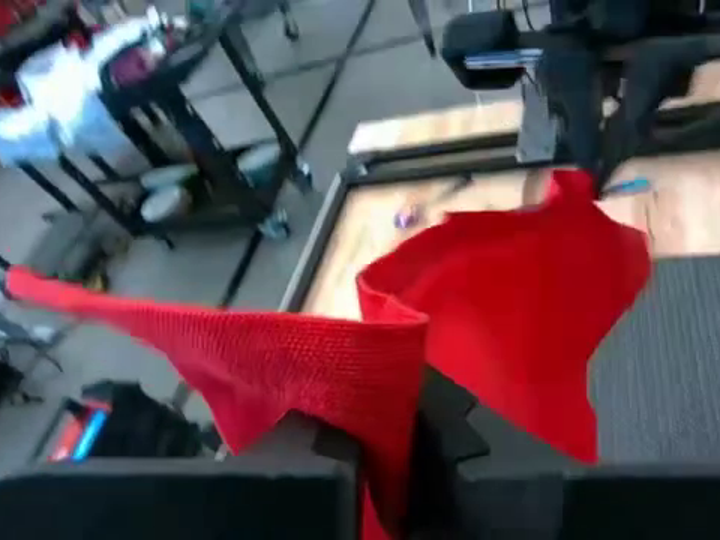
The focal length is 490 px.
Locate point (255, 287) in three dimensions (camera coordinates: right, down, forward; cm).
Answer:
(-46.4, 7.7, 212.2)

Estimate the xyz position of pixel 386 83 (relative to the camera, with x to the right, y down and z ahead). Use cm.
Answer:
(14.1, -104.1, 273.0)

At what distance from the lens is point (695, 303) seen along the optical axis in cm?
51.9

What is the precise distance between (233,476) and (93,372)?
8.155 ft

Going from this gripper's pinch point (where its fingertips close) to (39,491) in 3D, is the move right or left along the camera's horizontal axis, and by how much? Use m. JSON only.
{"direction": "left", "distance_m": 0.026}

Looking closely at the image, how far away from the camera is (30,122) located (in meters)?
1.748

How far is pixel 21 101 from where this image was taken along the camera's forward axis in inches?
77.32

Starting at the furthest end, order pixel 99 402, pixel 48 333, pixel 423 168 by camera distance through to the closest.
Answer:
pixel 48 333, pixel 99 402, pixel 423 168

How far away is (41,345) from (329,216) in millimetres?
2331

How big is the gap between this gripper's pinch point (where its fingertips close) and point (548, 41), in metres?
0.235

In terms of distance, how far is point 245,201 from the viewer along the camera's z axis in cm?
203.6

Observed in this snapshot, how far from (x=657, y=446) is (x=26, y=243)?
138.37 inches

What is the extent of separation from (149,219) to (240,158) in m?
0.710

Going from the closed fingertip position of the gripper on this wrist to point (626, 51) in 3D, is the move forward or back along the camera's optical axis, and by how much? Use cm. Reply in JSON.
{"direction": "forward", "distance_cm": 14.8}

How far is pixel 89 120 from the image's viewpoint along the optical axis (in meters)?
1.685

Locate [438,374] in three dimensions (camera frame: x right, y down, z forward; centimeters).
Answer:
(1.4, 1.8, 8.6)

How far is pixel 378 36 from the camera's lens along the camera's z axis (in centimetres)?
311.3

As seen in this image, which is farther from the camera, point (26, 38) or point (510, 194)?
point (26, 38)

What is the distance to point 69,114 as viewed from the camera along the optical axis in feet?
5.516

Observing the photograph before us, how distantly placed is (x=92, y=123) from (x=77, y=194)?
5.524ft

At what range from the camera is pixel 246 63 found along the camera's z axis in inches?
76.62

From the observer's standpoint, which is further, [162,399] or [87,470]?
[162,399]

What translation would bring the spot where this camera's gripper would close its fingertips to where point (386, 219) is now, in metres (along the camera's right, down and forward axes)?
(0.038, -0.100, 0.668)

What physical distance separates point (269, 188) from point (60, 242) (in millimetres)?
1586

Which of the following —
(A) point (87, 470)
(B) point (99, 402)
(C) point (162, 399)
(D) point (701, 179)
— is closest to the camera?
(A) point (87, 470)

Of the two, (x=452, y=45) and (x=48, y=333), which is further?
(x=48, y=333)

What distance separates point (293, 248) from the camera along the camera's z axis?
219.5 cm
